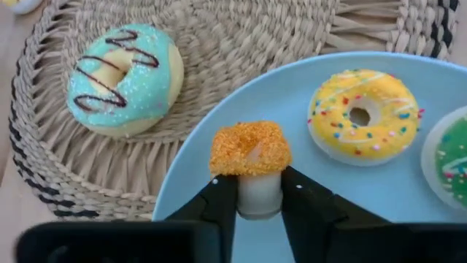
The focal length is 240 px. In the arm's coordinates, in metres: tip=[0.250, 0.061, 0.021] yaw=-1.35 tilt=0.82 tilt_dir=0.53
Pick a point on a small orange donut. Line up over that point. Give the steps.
Small orange donut: at (250, 148)
Spot straight below the gripper: (259, 175)
Offset right in the picture ~ 0.000 m
Offset up in the picture ~ 0.008 m
Picture right, in the arm's axes = (cos(yaw), sin(yaw)) = (cos(-1.35), sin(-1.35)) = (0.219, -0.976)
Picture up, in the arm's axes = (-sin(yaw), cos(yaw)) = (0.976, 0.219)
Move = offset right * picture right + offset up * picture up = 0.000 * (0.219, -0.976) + 0.008 * (0.976, 0.219) = (0.008, 0.002) m
Goal = tip + move = (0.250, 0.061) + (0.008, 0.002) = (0.258, 0.063) m
Distance to move = sqrt(0.008**2 + 0.002**2) = 0.008 m
Lined up before moving (within 0.02 m)? 0.008 < 0.02, so yes
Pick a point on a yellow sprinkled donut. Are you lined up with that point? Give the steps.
Yellow sprinkled donut: at (363, 115)
Spot straight below the gripper: (259, 175)
Offset right in the picture ~ 0.049 m
Offset up in the picture ~ 0.026 m
Picture right, in the arm's axes = (cos(yaw), sin(yaw)) = (cos(-1.35), sin(-1.35)) = (0.219, -0.976)
Picture up, in the arm's axes = (-sin(yaw), cos(yaw)) = (0.976, 0.219)
Move = offset right * picture right + offset up * picture up = 0.049 * (0.219, -0.976) + 0.026 * (0.976, 0.219) = (0.036, -0.042) m
Goal = tip + move = (0.250, 0.061) + (0.036, -0.042) = (0.286, 0.019) m
Distance to move = sqrt(0.036**2 + (-0.042)**2) = 0.055 m
Lined up (within 0.02 m)? 0.055 >= 0.02, so no
